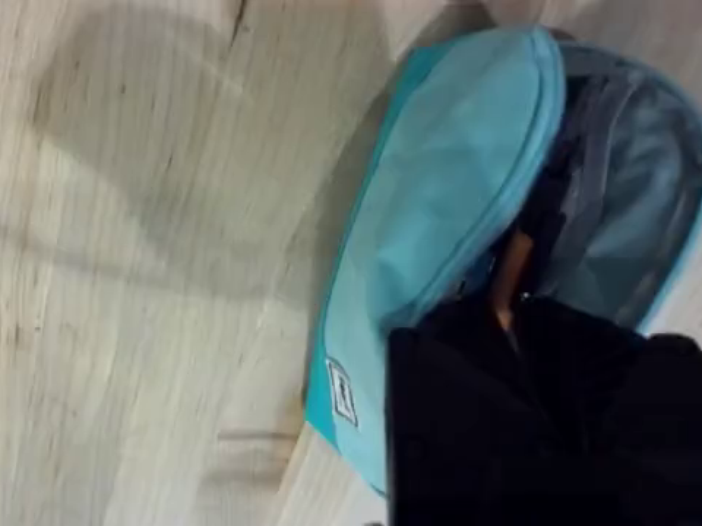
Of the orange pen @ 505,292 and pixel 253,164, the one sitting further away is pixel 253,164.
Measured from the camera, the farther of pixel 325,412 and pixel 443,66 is pixel 325,412.
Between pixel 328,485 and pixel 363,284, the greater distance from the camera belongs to pixel 328,485.
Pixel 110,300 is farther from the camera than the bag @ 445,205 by 0.057 m.
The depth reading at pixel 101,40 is 0.202 m.
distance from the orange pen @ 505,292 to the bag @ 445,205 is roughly 0.038 m
